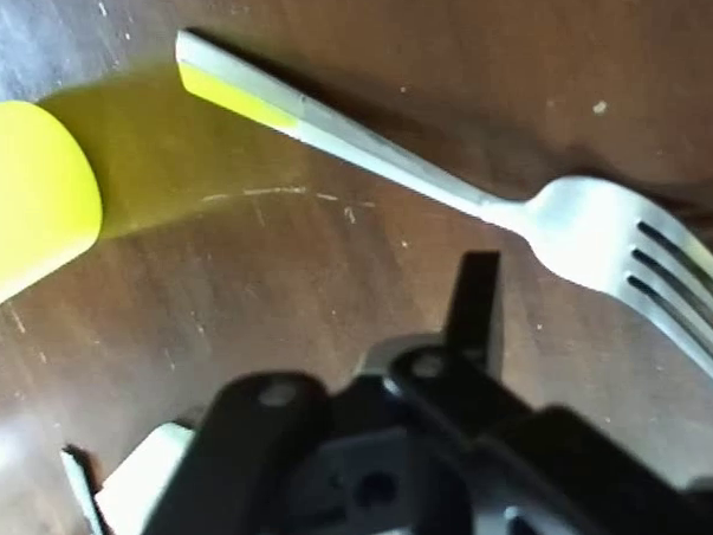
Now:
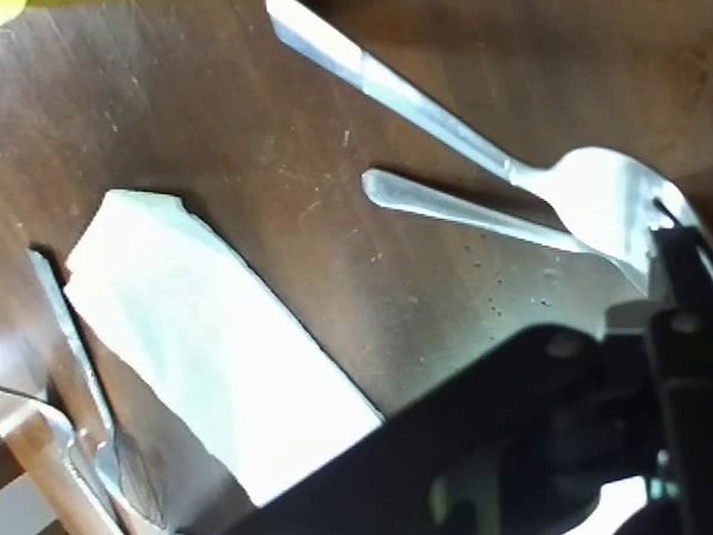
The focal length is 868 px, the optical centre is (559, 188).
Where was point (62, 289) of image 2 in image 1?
[92, 496]
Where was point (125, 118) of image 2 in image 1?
[185, 359]
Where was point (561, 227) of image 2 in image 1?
out of view
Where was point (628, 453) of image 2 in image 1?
on the gripper
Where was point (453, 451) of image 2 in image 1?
on the gripper
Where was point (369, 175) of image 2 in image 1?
hidden
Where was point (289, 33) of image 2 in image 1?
hidden
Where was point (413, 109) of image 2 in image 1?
hidden
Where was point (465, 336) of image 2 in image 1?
out of view
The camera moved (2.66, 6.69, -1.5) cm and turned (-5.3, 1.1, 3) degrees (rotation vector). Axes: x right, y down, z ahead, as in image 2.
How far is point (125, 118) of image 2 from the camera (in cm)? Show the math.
In image 1: (185, 359)
Lens distortion: small
Corrected for the turn = (185, 359) rotated by (5.3, -1.1, -3) degrees = (178, 297)
Shift in y = 297 − 118 = 179 px
Pixels from centre = 297 − 188 = 109 px
Depth = (focal length × move down − pixels from centre × move ahead) ÷ shift = (868 × 6.69 − 109 × (-1.5)) ÷ 179 = (5806.92 − (-163.5)) ÷ 179 = 5970.42 ÷ 179 = 33.4 cm
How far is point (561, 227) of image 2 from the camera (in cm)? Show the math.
In image 1: out of view, so can't triangulate
Depth by eye ≈ 25.3 cm
